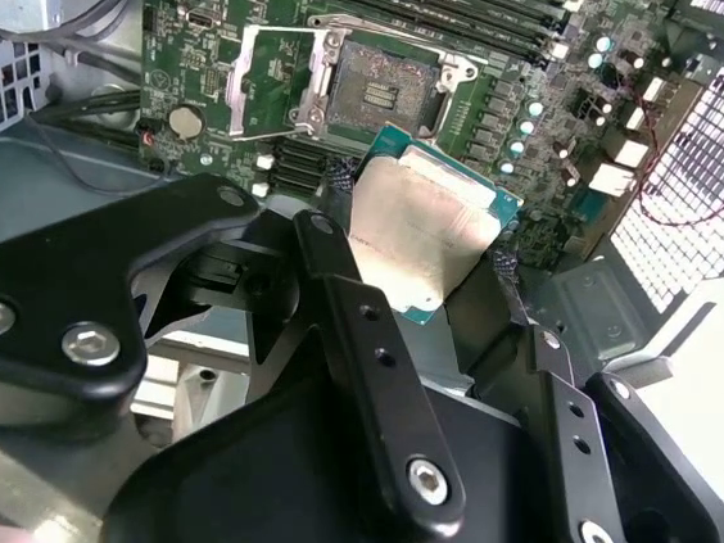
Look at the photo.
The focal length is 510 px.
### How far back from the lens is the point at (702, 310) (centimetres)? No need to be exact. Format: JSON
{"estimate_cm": 23}

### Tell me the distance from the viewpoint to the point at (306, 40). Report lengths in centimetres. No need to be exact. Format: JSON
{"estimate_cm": 29}

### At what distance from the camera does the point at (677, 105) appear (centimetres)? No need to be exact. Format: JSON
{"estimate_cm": 28}

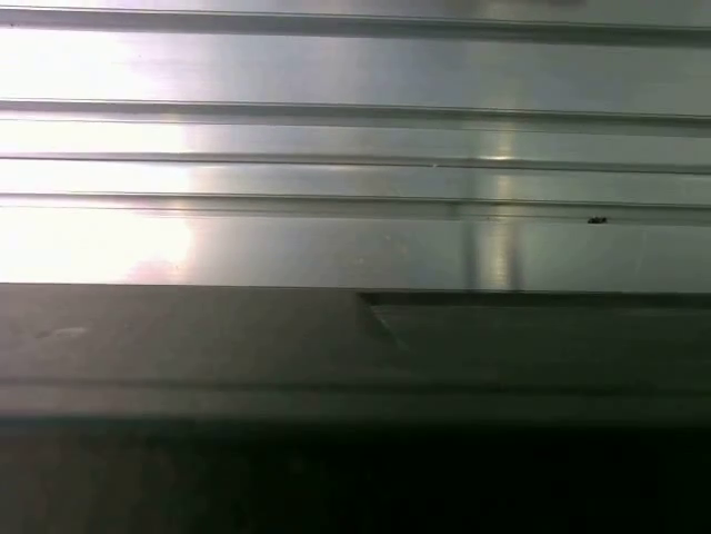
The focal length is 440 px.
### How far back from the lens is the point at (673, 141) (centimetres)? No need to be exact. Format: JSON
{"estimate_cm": 19}

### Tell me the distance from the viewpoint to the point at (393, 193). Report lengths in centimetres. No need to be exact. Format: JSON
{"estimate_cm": 20}

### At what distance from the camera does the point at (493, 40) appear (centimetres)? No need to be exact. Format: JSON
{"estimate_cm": 19}

